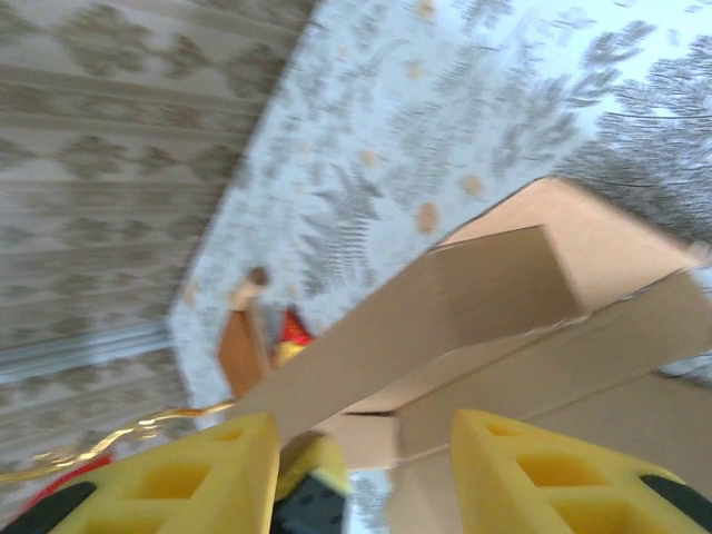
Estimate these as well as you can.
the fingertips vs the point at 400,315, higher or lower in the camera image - Lower
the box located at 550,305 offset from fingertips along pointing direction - 48mm
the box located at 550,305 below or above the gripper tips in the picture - Above
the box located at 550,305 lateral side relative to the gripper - Right
